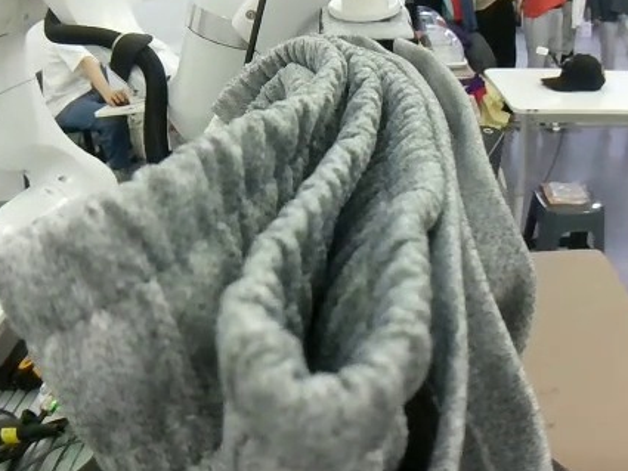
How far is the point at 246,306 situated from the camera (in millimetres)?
73

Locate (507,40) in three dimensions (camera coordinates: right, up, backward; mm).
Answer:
(1479, 1486, -3741)

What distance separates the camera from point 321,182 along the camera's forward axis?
9.0cm

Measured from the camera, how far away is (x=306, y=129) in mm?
98

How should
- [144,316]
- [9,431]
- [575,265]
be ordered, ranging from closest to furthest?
[144,316] → [9,431] → [575,265]

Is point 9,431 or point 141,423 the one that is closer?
point 141,423

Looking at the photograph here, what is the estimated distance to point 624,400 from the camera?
0.548 metres

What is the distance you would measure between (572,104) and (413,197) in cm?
177.5

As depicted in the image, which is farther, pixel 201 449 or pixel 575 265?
pixel 575 265

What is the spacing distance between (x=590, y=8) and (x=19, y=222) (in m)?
4.492

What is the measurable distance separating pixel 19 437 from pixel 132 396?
2.653 feet

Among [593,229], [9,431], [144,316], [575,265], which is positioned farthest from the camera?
[593,229]

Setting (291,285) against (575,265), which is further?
(575,265)

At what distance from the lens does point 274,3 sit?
302mm

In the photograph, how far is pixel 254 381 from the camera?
0.219 feet

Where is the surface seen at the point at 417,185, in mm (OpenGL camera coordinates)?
(18, 9, -94)

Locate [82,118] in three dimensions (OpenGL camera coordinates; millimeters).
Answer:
(-1270, 622, -2697)

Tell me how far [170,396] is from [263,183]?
3.8 centimetres

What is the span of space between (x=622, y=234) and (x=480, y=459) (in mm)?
2791

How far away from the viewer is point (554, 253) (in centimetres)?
84.1

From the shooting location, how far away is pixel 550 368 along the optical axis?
0.621m

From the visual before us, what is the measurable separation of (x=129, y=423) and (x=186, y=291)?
0.023 meters

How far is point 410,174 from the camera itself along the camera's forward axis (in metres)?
0.097
